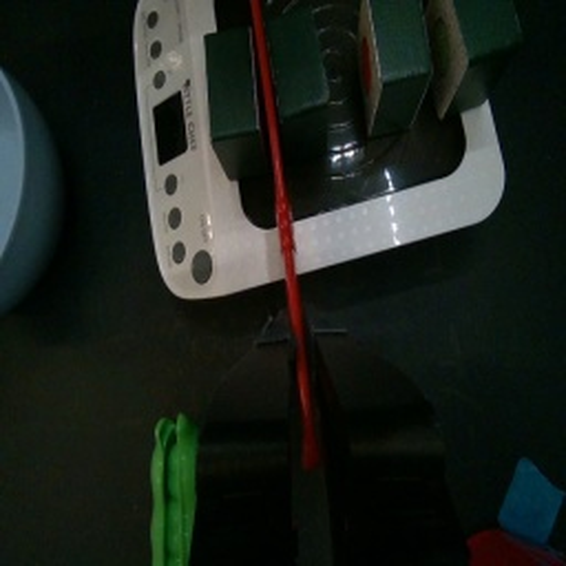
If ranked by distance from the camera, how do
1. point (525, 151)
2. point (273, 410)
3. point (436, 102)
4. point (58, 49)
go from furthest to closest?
1. point (58, 49)
2. point (525, 151)
3. point (436, 102)
4. point (273, 410)

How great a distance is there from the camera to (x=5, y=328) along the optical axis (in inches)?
7.29

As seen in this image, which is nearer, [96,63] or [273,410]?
[273,410]

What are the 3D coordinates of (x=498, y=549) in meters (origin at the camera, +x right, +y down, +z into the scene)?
(0.086, 0.081, 0.139)

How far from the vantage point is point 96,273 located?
0.185 m

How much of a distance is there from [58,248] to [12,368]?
0.172 feet

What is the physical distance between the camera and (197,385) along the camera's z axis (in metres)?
0.172

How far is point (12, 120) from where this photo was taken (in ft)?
0.629

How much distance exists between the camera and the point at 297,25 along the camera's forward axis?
0.127m

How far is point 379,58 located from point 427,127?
0.041 metres

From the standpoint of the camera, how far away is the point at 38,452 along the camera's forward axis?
0.573 feet

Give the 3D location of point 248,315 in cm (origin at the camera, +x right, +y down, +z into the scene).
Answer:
(-1.8, 1.3, 17.4)

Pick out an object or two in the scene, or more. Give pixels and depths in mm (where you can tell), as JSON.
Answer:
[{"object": "similar red blade", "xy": [277, 177]}, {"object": "roll", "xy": [410, 56], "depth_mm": 118}, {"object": "scale", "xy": [334, 222], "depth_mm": 147}]

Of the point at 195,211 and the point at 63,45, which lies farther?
the point at 63,45

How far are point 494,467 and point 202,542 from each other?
0.470ft

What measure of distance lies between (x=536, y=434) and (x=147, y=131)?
8.21 inches

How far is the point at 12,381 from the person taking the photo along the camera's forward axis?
18.1cm

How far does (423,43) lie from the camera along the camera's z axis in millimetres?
118
